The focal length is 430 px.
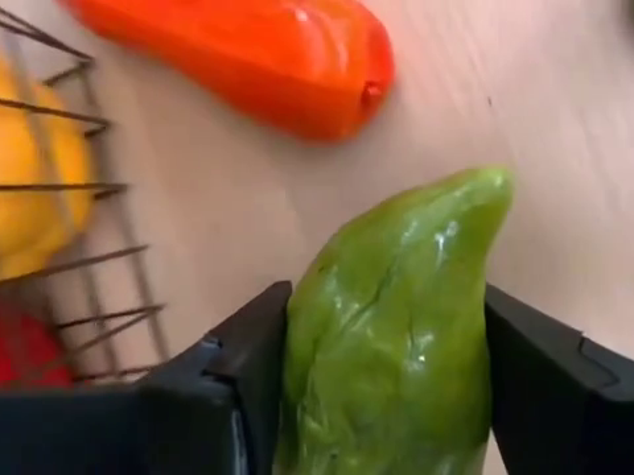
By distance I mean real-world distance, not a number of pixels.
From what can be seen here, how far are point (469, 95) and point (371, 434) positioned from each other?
102mm

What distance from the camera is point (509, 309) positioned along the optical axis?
84 millimetres

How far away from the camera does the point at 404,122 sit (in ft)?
0.446

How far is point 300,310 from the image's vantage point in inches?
3.23

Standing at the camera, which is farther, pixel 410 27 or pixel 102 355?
pixel 102 355

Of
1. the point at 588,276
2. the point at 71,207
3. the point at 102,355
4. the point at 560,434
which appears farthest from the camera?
the point at 102,355

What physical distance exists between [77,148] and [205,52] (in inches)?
2.57

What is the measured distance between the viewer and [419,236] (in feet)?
0.252

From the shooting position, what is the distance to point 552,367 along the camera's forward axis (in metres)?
0.066

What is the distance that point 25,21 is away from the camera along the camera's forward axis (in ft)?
0.612

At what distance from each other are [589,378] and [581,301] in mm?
77

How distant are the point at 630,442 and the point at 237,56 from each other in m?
0.120

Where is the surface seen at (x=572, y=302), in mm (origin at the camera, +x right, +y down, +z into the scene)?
(78, 20, 125)

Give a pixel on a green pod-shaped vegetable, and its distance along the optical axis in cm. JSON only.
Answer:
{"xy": [392, 329], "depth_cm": 7.5}

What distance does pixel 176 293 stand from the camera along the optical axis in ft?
0.587

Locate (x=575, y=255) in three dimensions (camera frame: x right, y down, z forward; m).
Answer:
(0.077, 0.005, 0.123)

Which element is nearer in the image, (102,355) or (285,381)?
(285,381)

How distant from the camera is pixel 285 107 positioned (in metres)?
0.121
